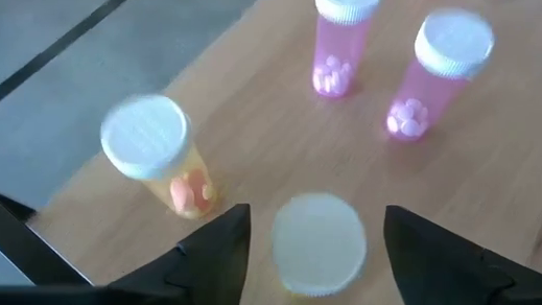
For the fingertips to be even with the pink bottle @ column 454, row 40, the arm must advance 3.3cm.
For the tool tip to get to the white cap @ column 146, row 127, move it 5.6cm left, 2.9cm up and 0.6cm forward.
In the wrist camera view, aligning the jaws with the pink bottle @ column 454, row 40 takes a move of 4.8cm right and 5.5cm up.
